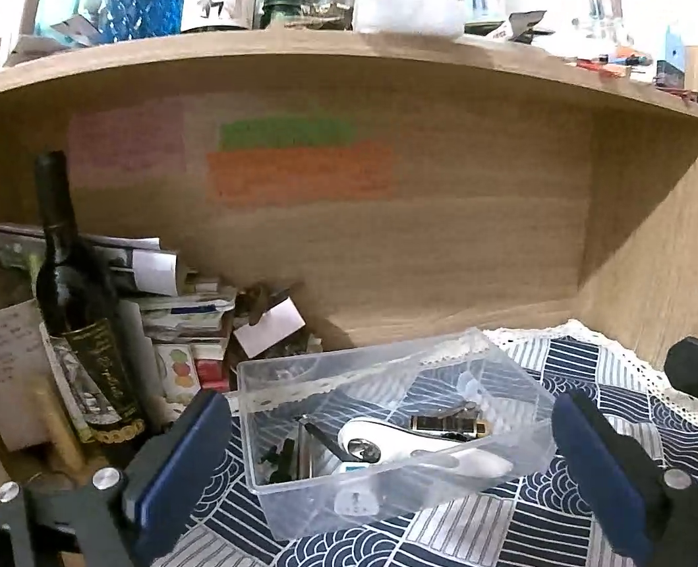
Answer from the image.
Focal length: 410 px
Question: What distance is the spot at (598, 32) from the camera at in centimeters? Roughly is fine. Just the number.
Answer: 32

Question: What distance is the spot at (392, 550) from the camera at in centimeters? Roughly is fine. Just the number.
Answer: 25

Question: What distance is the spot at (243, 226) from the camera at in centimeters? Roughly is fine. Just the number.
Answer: 44

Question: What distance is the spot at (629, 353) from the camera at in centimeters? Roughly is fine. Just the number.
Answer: 45

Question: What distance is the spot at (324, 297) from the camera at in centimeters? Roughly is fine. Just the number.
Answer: 49

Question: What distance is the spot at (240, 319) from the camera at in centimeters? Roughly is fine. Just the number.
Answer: 42

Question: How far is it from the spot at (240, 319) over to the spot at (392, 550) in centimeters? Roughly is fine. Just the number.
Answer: 27

